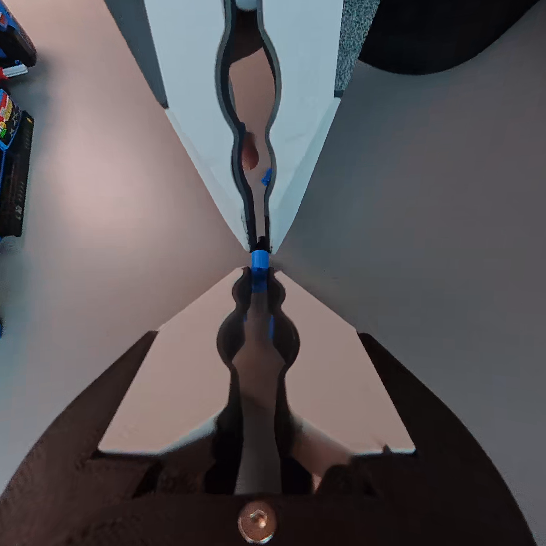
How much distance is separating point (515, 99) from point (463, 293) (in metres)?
0.12

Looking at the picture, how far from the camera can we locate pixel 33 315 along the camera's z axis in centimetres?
17.3

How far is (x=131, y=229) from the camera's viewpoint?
0.619 ft

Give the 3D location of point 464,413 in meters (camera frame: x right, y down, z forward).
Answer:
(0.081, 0.061, 0.134)

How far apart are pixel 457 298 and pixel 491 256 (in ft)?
0.09

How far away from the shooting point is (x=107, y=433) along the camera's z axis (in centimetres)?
6.3

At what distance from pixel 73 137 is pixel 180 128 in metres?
0.15

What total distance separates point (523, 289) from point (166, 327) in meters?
0.16

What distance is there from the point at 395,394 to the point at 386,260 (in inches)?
3.93

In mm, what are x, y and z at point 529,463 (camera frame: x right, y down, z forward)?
(101, 76, 124)

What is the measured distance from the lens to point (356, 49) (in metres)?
0.11

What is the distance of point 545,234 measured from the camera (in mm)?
162

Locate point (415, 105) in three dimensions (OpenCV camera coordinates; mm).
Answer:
(83, -96, 202)

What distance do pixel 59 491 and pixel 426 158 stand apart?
8.16 inches

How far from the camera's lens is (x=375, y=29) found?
20.6 cm

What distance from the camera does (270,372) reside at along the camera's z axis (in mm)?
149

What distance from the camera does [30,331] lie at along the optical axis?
0.555 feet

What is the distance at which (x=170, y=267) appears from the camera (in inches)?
6.93
